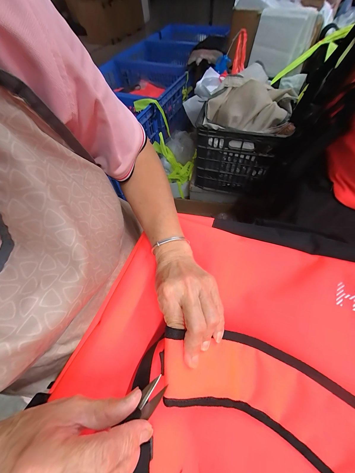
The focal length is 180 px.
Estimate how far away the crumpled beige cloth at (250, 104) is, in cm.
63.0
